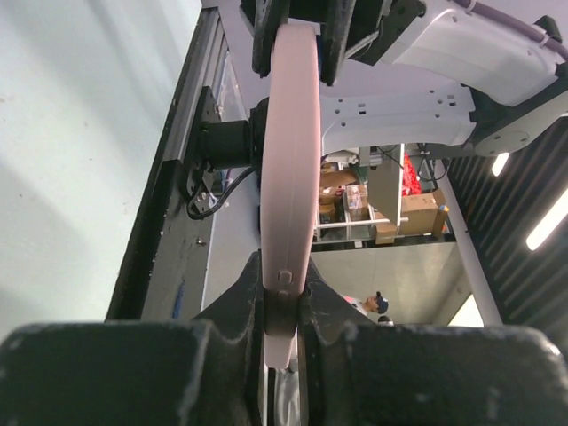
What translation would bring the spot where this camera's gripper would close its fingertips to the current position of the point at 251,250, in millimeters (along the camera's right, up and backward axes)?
(-73, -56, -585)

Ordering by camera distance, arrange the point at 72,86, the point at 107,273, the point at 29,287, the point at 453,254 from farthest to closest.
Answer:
the point at 453,254 → the point at 107,273 → the point at 72,86 → the point at 29,287

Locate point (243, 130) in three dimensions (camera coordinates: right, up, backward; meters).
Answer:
(-0.056, 0.109, -0.446)

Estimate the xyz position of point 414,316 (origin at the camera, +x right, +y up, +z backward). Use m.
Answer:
(1.807, -1.423, -4.880)

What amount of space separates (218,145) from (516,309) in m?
4.190

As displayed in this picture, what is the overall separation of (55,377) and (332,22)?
11.1 cm

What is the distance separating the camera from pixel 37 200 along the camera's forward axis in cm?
19.8

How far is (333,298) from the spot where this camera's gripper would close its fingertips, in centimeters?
6.0

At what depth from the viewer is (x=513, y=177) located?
3.520 m

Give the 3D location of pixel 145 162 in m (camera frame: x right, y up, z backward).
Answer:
(-0.133, 0.050, -0.326)

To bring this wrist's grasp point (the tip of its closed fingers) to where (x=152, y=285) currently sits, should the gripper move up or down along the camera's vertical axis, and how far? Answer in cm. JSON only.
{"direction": "down", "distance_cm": 4.5}

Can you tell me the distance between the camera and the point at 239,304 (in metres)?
0.087

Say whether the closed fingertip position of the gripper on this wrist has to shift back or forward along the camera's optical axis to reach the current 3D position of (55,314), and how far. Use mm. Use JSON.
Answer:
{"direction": "forward", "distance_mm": 53}

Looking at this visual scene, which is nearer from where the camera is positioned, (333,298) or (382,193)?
(333,298)

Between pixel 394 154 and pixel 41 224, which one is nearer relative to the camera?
pixel 41 224

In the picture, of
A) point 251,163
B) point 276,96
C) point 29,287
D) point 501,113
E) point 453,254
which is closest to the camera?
point 276,96

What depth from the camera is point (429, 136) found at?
41.3cm

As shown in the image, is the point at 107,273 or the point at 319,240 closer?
the point at 107,273

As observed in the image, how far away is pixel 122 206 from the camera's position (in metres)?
0.283

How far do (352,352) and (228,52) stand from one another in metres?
0.720

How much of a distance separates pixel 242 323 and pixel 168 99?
37.3cm

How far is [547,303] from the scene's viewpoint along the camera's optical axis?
317.5cm

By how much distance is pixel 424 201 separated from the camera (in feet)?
15.134

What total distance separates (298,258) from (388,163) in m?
1.047

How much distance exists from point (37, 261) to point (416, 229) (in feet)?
15.972

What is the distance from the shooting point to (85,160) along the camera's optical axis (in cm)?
24.2

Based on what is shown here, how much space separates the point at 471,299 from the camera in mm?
4305
